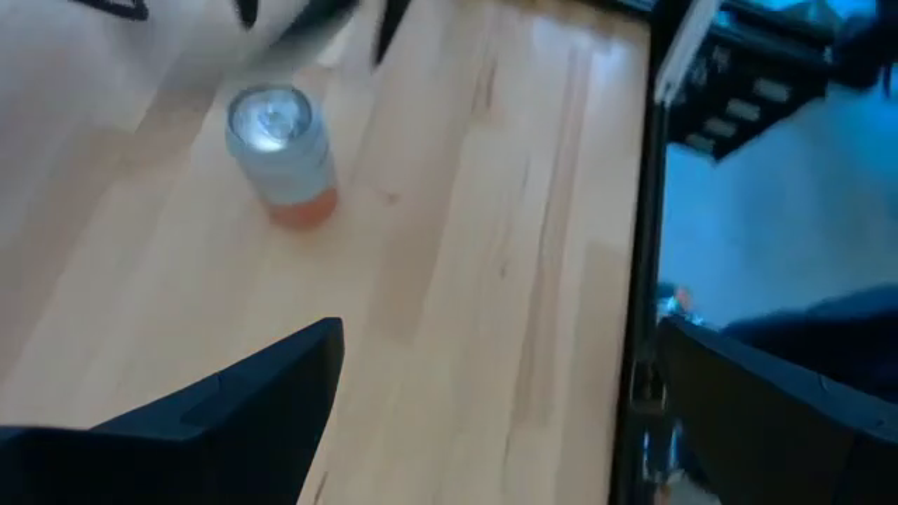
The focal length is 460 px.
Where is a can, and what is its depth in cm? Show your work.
Position in the image: (278, 146)
Edges: (240, 166), (329, 146)
Apparent size = √((329 − 240)² + (166 − 146)²) = 91 px
Physical size ≈ 6.1 cm
Distance = focal length × physical size ÷ apparent size = 460 × 6.1 ÷ 91 = 30.8 cm
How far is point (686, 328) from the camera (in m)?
0.095
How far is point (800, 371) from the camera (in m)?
0.076
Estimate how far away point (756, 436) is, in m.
0.074
